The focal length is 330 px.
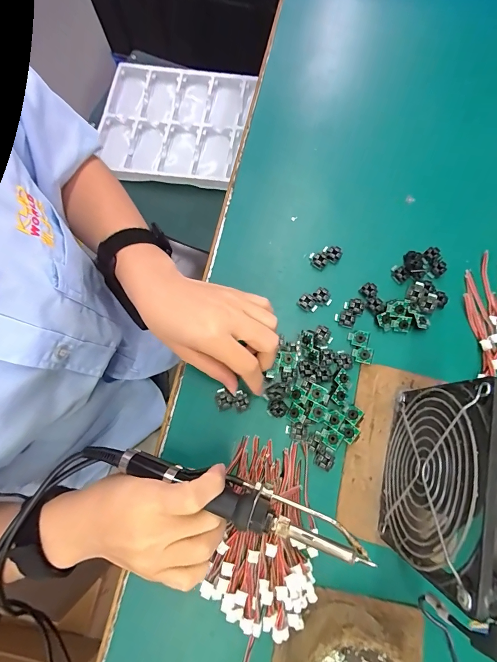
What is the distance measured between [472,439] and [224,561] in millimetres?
186

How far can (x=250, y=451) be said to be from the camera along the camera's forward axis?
0.287m

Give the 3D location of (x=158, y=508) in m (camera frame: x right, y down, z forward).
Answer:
(-0.059, 0.116, 0.215)

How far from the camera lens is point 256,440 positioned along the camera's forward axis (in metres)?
0.287

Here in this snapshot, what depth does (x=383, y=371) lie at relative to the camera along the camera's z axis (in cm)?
30.3

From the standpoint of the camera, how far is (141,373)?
0.404 meters

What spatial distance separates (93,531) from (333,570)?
186mm

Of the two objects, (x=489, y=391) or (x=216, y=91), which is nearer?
(x=489, y=391)

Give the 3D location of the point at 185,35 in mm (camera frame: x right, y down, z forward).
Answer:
(-158, -745, 829)

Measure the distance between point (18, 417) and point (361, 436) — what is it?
280 mm

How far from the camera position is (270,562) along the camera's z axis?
243 millimetres

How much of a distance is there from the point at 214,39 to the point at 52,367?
0.917m

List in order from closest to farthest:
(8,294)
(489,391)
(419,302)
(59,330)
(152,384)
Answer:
1. (489,391)
2. (8,294)
3. (59,330)
4. (419,302)
5. (152,384)

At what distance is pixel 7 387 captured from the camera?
0.768 feet

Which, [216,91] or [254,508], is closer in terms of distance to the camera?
[254,508]

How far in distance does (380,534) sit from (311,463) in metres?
0.074

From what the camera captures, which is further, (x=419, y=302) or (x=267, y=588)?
(x=419, y=302)

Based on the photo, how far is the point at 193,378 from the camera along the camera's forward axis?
0.310 m

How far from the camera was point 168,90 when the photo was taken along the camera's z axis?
73.8cm

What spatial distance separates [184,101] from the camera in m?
0.759

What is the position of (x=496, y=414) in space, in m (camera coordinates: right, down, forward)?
(0.136, 0.046, 0.180)

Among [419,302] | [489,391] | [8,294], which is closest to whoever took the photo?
[489,391]

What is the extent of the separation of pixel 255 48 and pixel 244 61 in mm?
35
